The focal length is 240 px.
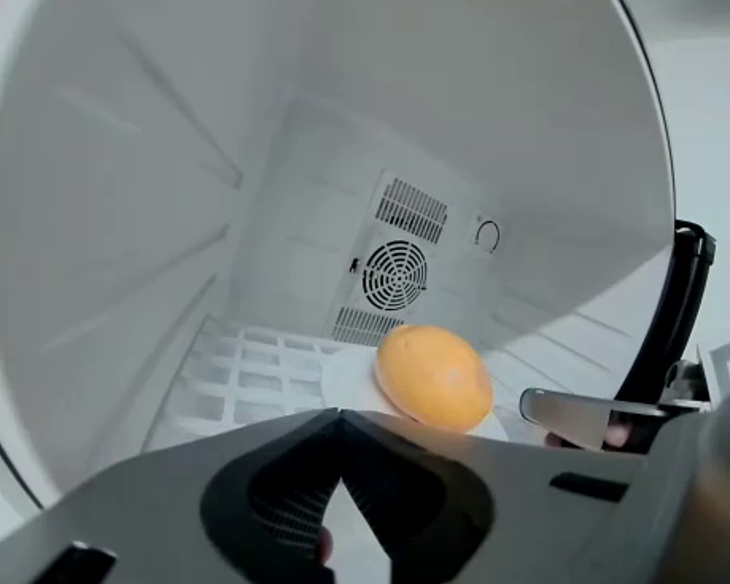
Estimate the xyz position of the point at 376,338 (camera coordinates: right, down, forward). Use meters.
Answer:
(0.014, 0.057, 0.293)

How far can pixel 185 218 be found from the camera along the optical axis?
77 mm

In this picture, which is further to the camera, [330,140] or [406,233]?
[406,233]

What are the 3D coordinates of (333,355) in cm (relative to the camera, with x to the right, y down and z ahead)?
(-2.9, 5.9, 21.4)

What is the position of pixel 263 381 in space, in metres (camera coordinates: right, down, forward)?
(-0.067, 0.060, 0.147)

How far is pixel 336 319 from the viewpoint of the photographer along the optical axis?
0.264 meters

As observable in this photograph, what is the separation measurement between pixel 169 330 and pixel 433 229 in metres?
0.266

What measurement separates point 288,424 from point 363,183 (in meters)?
0.214

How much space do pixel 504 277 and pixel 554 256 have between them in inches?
2.93

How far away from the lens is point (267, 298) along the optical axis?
0.746 ft

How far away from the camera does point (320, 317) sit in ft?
0.840

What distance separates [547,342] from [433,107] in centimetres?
28.1

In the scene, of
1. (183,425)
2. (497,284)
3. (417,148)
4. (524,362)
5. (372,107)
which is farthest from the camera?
(497,284)

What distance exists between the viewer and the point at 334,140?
0.657 ft

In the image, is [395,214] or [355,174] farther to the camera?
[395,214]

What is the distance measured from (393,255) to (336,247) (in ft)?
0.198

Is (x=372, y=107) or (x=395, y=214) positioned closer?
(x=372, y=107)

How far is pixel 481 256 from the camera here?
0.313m

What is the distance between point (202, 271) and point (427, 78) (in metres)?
0.193

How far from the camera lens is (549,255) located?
0.269m

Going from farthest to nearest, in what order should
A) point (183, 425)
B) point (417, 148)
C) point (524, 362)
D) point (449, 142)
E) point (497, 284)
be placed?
point (497, 284)
point (524, 362)
point (417, 148)
point (449, 142)
point (183, 425)

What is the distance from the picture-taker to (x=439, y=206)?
0.869 ft

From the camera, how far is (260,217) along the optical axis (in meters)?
0.199
